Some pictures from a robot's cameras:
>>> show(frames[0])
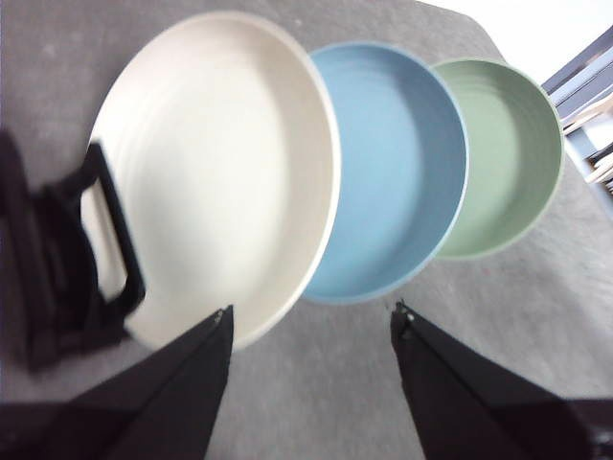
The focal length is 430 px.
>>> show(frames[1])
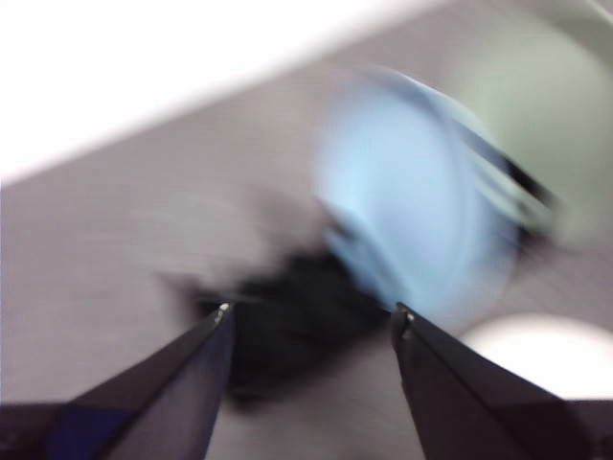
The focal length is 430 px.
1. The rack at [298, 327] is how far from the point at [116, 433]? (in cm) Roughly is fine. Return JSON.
{"value_cm": 37}
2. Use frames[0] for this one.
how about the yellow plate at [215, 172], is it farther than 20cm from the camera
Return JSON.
{"value": true}
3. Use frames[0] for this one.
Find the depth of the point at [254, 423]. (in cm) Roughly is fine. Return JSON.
{"value_cm": 33}
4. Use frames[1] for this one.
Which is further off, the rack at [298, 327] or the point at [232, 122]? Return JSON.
{"value": "point at [232, 122]"}
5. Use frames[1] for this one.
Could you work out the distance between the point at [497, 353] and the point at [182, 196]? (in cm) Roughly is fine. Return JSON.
{"value_cm": 45}
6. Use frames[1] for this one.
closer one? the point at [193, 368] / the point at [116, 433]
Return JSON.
{"value": "point at [116, 433]"}
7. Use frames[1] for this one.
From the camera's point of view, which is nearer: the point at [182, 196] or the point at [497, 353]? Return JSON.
{"value": "point at [497, 353]"}
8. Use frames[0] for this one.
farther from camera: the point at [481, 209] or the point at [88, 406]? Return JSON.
{"value": "point at [481, 209]"}
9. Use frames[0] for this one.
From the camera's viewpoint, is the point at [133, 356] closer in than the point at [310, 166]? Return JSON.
{"value": false}
